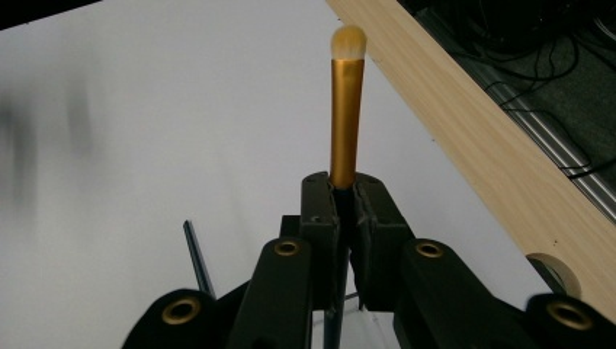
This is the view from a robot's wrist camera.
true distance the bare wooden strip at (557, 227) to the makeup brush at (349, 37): 31.9 centimeters
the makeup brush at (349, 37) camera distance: 7.9 centimeters
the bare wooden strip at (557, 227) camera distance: 29.2 centimeters
